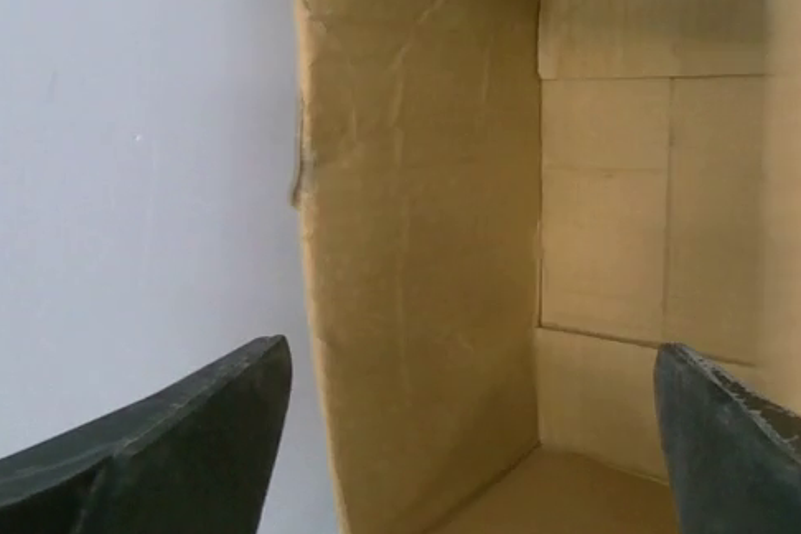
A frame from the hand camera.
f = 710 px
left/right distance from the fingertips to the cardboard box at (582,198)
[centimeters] 4.2 cm to the right
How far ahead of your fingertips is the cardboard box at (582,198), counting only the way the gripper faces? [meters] 0.154 m
